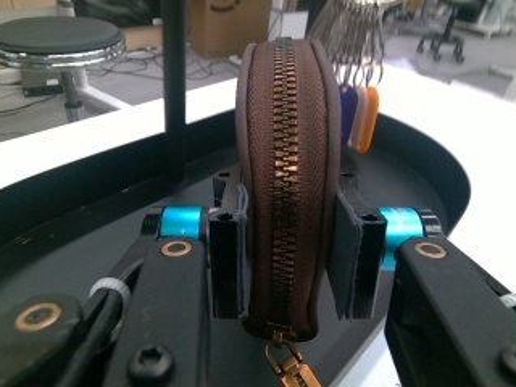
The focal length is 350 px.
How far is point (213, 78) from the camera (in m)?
2.036
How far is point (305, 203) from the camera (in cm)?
8.6
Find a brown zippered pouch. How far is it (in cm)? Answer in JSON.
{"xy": [287, 89], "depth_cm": 8.5}
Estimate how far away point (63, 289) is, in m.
0.152
